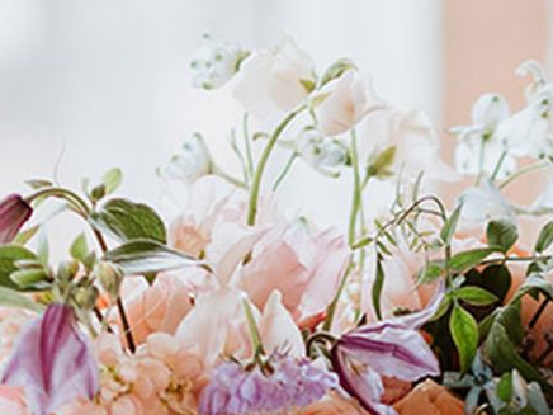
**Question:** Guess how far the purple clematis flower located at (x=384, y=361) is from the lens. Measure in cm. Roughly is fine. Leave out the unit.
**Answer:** 97

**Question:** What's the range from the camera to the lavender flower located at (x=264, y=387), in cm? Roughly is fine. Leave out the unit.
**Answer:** 93

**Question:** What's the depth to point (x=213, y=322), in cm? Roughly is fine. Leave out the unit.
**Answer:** 96

